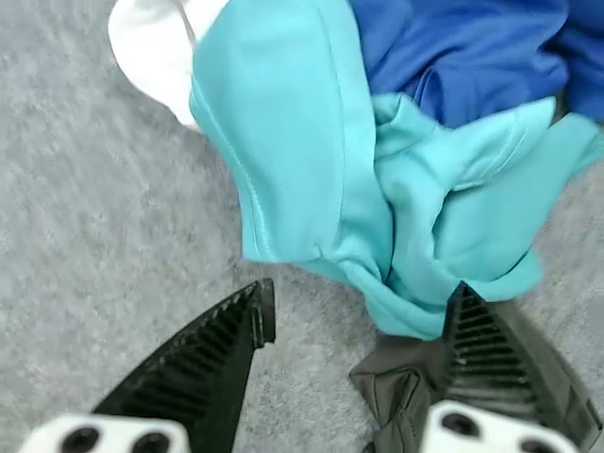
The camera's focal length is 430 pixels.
Query: For this photo, is the teal shirt near (310, 160) or the blue shirt near (453, 48) closer to the camera? Reply in plain English.
Result: The teal shirt, it seems.
Query: Which is closer to the camera if you compare the white garment near (151, 48) and the point at (301, 394)? Reply in plain English.
Result: Should be the white garment near (151, 48).
Query: How far from the camera would you say the point at (23, 68) is? Reply in plain English.
Result: Estimated at 23.5 centimeters.
Query: So how far away from us is the point at (293, 240) in this picture? Reply in plain English.
Result: The point at (293, 240) sits about 19.1 centimeters away.
Query: Is the point at (545, 209) out past 50 centimeters from the camera?
Result: Nope
Query: Camera-to-point at (22, 332) range? Reply in plain English.
Result: 24.7 centimeters.
